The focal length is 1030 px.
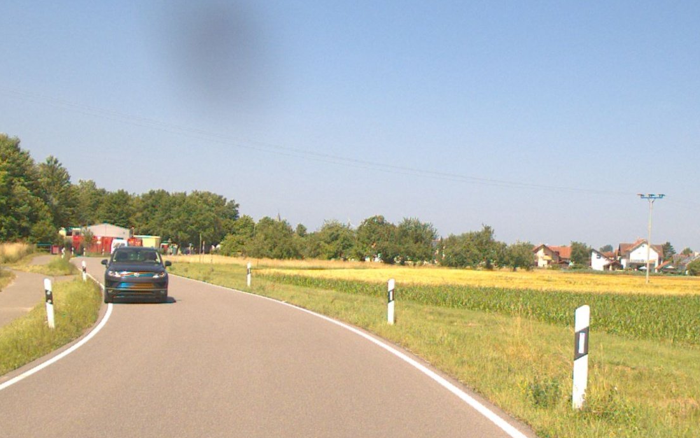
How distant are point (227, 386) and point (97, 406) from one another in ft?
6.20

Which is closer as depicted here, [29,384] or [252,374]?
[29,384]

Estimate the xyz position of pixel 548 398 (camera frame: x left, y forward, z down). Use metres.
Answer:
(-1.94, 9.90, 1.67)

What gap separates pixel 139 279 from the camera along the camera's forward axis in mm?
33043

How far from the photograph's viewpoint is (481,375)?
12665mm

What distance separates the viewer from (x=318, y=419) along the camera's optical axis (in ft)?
31.3

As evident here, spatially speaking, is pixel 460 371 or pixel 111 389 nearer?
pixel 111 389

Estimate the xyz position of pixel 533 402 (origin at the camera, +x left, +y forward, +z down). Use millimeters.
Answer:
(-1797, 9927, 1712)

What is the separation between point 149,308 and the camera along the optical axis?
29773 mm

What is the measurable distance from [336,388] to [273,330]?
370 inches

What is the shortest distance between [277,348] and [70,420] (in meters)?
7.77

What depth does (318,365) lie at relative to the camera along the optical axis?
14.5m

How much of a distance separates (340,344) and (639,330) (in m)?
17.0

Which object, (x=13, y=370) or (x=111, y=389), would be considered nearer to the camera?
(x=111, y=389)

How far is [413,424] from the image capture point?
9258 millimetres

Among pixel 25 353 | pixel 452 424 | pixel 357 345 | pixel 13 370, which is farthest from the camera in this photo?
pixel 357 345

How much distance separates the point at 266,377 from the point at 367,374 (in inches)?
52.4

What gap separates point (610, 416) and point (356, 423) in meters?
2.32

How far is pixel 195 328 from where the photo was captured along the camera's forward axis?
22172 mm

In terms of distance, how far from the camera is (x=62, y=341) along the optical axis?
62.9ft

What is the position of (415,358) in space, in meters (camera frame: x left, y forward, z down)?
(-1.00, 15.54, 2.01)

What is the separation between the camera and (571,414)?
9.03 meters

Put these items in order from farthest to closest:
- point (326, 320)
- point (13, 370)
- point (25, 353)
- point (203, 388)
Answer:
point (326, 320)
point (25, 353)
point (13, 370)
point (203, 388)
